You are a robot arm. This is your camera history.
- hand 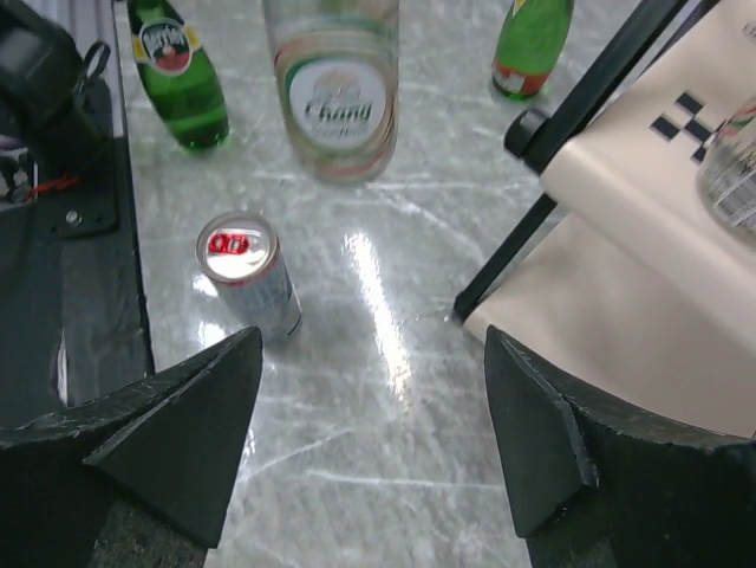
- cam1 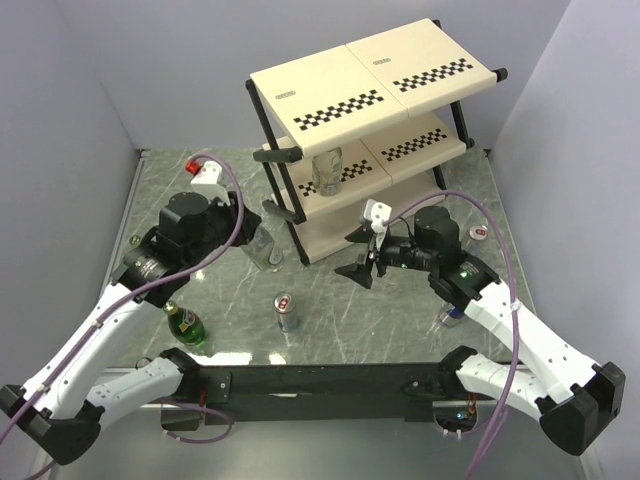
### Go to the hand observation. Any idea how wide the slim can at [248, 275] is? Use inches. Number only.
1.9

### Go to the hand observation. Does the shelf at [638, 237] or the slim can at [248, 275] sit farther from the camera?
slim can

